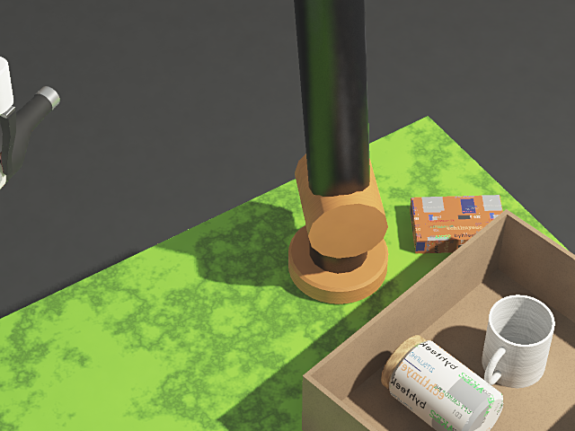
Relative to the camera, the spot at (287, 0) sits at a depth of 12ft.
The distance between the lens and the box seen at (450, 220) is 7ft.
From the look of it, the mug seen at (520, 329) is 6ft from the camera.
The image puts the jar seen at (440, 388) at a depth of 6ft.
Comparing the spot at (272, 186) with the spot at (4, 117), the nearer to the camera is the spot at (4, 117).
